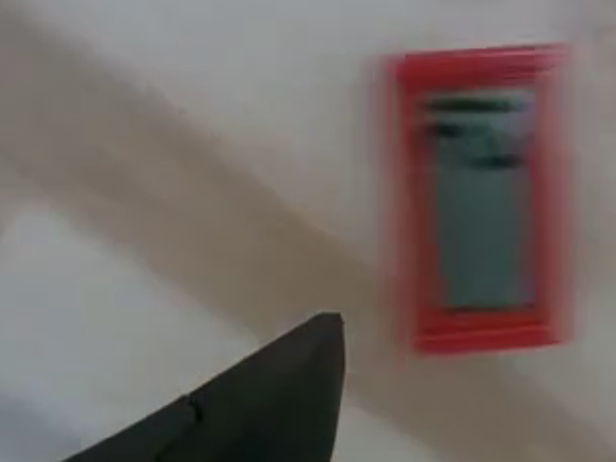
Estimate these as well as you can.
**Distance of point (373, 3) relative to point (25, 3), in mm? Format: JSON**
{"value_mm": 67}

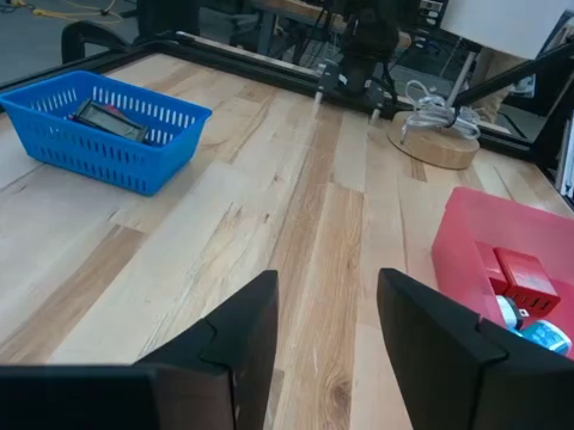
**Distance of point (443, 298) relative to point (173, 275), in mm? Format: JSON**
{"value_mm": 235}

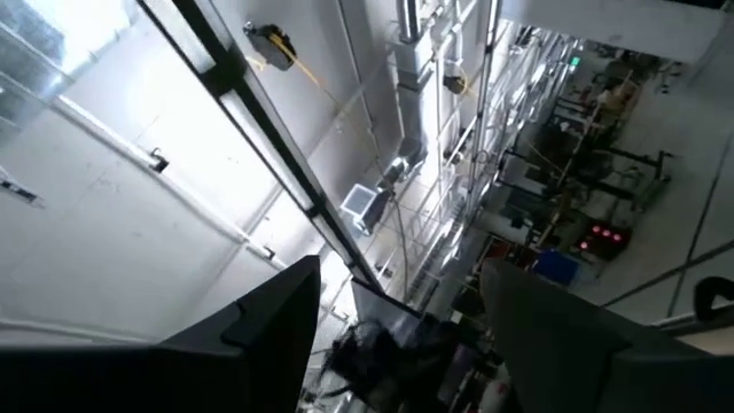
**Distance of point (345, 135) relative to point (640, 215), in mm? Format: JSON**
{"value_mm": 3612}

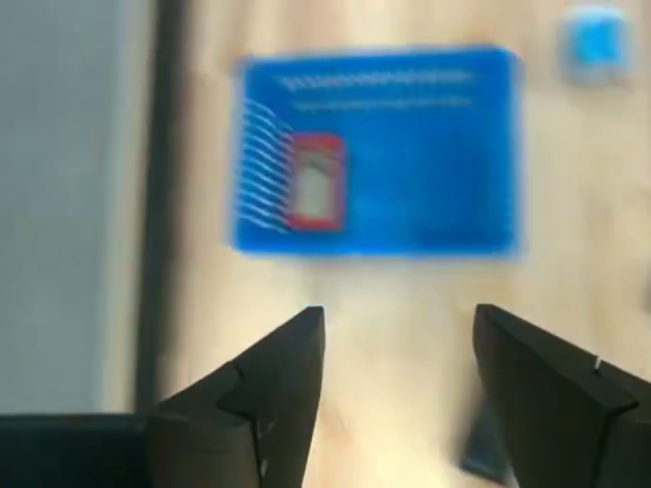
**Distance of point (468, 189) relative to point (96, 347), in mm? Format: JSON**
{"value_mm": 265}

